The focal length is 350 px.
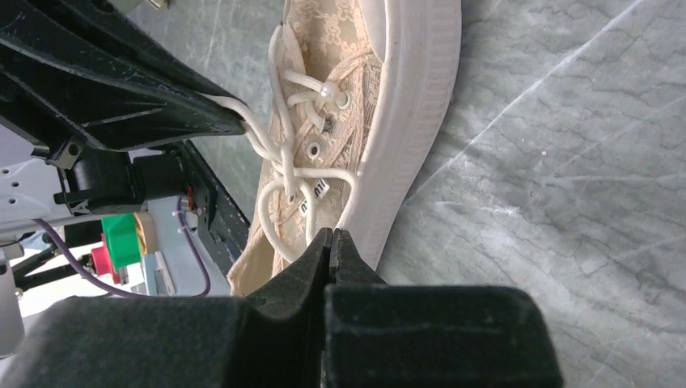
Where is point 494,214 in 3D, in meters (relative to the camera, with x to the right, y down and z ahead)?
(0.071, 0.011, 0.171)

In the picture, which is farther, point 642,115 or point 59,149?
point 59,149

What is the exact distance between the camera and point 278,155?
188 millimetres

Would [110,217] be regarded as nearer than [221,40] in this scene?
No

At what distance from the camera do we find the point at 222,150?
41.5 cm

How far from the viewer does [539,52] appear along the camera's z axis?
0.143m

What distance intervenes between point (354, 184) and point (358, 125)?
3.0 cm

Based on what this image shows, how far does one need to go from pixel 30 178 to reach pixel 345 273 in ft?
1.482

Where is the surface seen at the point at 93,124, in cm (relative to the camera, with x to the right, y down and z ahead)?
(-13.2, -3.5, 17.9)

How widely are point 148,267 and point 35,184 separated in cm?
41.1

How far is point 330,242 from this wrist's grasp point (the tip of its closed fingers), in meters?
0.024

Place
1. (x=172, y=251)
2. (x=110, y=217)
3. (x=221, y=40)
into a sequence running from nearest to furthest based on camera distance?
(x=221, y=40) < (x=172, y=251) < (x=110, y=217)

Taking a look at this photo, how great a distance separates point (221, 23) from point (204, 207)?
0.231 m

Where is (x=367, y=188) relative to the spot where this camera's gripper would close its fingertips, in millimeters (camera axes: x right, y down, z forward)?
(15, -21, 35)

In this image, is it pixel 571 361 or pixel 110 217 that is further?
pixel 110 217

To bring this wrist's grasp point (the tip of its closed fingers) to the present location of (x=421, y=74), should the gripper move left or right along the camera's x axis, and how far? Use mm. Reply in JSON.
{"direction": "right", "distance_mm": 38}

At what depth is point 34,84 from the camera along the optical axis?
6.04 inches

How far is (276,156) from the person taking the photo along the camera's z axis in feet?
0.619

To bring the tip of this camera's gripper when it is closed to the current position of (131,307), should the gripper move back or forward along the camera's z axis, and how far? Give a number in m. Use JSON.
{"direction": "back", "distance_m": 0.116}

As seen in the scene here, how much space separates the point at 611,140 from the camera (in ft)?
0.427

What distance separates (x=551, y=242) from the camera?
15.3cm

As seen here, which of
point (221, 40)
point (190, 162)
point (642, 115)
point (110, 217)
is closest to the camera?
point (642, 115)

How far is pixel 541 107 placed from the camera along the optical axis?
14.6 centimetres

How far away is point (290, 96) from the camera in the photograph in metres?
0.196

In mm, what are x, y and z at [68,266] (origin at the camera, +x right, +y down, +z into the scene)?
(-1028, 271, 1269)

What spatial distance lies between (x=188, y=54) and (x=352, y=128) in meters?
0.371

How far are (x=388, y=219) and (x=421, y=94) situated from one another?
0.264 ft
